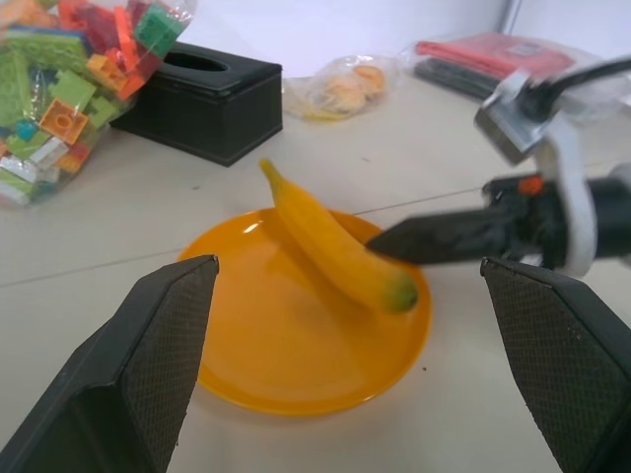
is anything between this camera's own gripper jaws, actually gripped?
No, the two dark jaws at the bottom corners are wide open and don't appear to be gripping anything.

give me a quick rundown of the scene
A yellow banana, possibly a toy, lies on an orange plate on a pale tabletop, with another robot arm's dark gripper reaching in from the right. Behind it are a clear bag of colorful building blocks, a black box with an oval opening, and some other items in clear plastic. The camera's own two dark gripper jaws frame the bottom corners.

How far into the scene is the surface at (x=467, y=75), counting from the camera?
25.2 inches

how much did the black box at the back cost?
Can't tell the black box's price from the photo.

